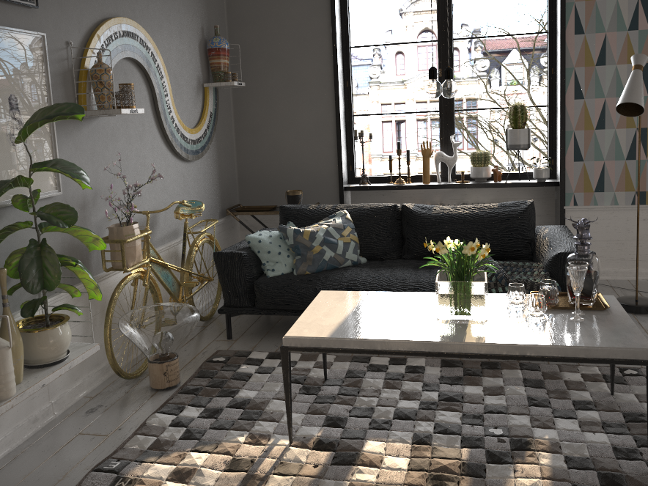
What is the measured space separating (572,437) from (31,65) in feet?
9.75

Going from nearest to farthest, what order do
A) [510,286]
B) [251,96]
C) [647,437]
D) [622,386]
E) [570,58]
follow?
[647,437]
[510,286]
[622,386]
[570,58]
[251,96]

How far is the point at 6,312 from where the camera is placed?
2633 millimetres

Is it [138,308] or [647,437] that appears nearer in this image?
[647,437]

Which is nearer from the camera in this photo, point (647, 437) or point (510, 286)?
point (647, 437)

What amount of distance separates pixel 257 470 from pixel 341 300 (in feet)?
3.05

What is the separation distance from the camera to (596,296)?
3.01 metres

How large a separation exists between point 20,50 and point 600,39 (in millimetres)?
4095

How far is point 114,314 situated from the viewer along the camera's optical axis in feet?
12.6

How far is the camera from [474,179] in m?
5.53

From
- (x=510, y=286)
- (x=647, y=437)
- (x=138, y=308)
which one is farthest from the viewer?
(x=138, y=308)

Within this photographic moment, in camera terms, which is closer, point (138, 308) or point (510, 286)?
point (510, 286)

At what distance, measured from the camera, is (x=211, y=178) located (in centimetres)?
523

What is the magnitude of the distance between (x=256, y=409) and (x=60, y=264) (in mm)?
1157

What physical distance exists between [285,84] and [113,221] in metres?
2.30

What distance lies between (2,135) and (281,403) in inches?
71.4

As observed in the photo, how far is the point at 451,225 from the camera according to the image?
14.2ft

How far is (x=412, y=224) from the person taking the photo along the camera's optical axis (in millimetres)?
4419

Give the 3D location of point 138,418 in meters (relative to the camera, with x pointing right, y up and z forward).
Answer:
(-0.91, -0.86, 3.22)

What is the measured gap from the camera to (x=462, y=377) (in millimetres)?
3483

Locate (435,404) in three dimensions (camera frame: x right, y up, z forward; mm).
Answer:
(537, -774, 3188)

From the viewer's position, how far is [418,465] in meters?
2.66

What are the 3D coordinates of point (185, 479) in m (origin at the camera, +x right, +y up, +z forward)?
(-0.56, -0.94, 2.64)
